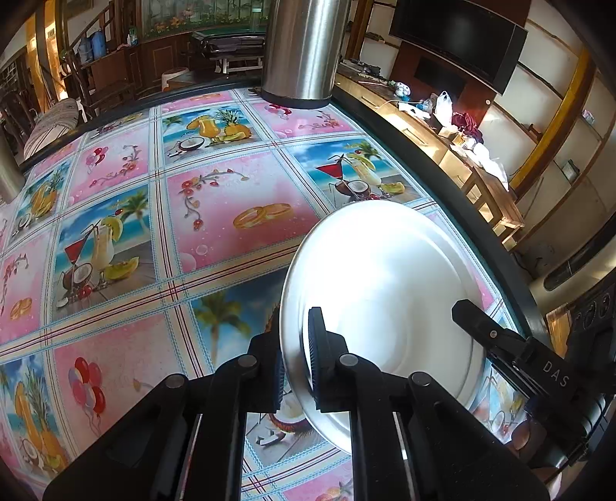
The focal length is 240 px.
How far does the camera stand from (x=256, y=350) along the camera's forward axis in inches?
3.41

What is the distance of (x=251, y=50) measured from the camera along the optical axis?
1.246 meters

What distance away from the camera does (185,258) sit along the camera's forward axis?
0.176 meters

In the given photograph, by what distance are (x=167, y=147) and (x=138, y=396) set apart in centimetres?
27.7

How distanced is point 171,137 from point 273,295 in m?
0.260

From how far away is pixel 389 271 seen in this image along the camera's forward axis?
166mm

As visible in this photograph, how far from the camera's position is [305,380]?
8.8 cm

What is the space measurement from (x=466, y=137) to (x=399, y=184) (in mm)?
1828

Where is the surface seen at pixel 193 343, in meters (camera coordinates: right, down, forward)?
(-0.070, 0.062, 0.144)

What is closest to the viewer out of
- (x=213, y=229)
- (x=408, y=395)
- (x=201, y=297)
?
(x=408, y=395)

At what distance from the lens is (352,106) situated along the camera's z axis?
1.218 feet

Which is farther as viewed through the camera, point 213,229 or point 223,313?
point 213,229

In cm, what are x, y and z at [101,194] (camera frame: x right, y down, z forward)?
(-22.7, -6.8, 20.1)

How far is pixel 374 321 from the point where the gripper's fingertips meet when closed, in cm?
6.6

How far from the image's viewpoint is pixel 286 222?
0.208m

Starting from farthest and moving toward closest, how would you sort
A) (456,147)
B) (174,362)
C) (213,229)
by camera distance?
(456,147)
(213,229)
(174,362)

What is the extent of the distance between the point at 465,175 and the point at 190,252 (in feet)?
5.659

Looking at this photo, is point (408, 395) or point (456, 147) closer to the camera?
point (408, 395)

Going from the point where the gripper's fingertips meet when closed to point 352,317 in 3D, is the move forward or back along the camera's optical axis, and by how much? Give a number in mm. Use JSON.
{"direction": "forward", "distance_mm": 26}

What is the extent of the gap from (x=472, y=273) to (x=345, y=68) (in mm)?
2837

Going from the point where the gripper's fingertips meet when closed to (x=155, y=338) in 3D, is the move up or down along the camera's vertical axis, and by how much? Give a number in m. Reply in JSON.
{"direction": "down", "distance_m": 0.026}

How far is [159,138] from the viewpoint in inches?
10.32

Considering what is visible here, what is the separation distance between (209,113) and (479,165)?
177.7 centimetres

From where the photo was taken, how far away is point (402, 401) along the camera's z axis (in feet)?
0.211

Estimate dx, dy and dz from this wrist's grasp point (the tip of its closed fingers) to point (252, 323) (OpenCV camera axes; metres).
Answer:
(-0.030, 0.015, 0.028)

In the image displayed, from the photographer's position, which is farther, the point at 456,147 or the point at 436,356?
the point at 456,147

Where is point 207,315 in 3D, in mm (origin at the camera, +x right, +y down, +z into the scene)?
(-62, 44, 156)
